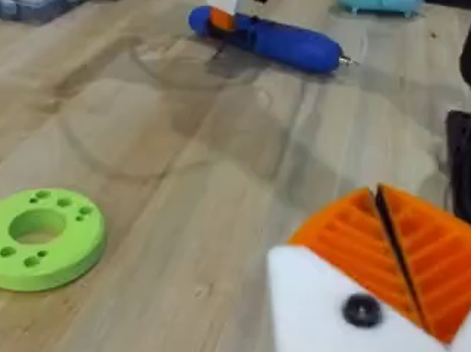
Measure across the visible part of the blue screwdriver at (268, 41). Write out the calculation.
Actual size: about 4.1 cm
Endpoints: (264, 56), (275, 22)
Size in the image = sqrt((275 - 264)^2 + (56 - 22)^2) = 36 px
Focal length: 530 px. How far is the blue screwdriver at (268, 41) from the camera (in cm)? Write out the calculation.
Depth = focal length * actual size / size in the image = 530 * 4.1 / 36 = 60.4 cm
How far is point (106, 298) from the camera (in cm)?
34.8
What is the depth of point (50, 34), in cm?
66.4
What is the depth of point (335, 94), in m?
0.60
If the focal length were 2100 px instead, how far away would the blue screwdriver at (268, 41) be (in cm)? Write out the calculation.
Depth = focal length * actual size / size in the image = 2100 * 4.1 / 36 = 239.2 cm
